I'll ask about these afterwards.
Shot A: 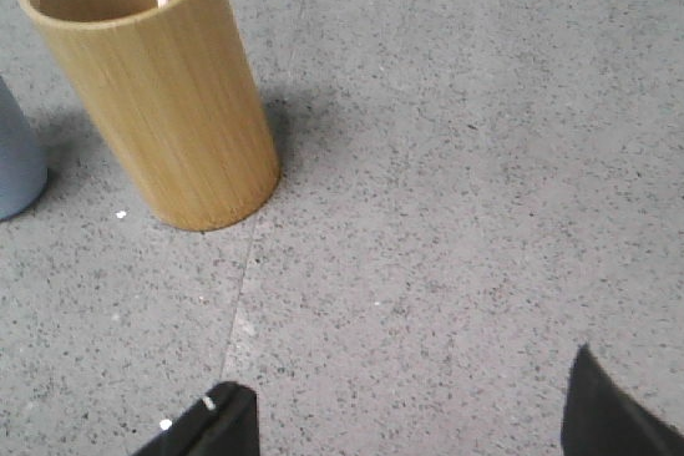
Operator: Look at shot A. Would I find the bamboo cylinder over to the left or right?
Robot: left
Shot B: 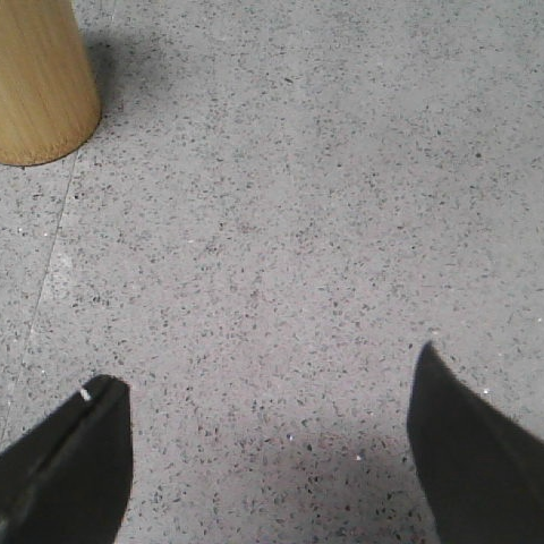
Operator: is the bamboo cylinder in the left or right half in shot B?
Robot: left
